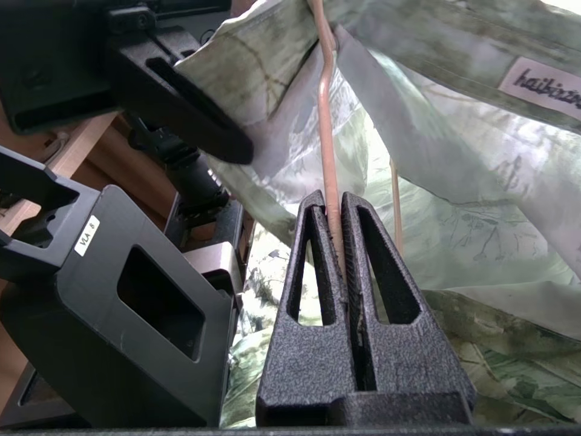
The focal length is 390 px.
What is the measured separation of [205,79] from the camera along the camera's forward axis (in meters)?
0.149

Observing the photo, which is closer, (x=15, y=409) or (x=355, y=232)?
(x=355, y=232)

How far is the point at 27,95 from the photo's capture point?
0.162 m

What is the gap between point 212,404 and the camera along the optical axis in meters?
0.434

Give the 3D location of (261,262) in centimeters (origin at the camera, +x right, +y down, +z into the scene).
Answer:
(-3.7, 5.8, 50.8)

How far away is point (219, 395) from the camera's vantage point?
1.477 ft

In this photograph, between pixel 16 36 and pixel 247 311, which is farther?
pixel 247 311

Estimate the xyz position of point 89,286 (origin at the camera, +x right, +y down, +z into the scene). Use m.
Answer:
(-0.162, 0.055, 0.318)

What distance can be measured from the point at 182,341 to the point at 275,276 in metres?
0.129

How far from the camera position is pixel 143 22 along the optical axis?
17.2 centimetres

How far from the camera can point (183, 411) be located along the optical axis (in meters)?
0.397

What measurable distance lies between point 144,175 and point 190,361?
1.375 metres

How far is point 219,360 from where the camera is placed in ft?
1.548

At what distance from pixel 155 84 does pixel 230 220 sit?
1.681 ft

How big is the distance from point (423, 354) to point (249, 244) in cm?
59.0

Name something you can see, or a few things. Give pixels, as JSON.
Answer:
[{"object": "shirt", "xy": [492, 200]}, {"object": "hanger", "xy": [328, 151]}]

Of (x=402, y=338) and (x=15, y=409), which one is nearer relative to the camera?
(x=402, y=338)

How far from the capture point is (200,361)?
0.436 m
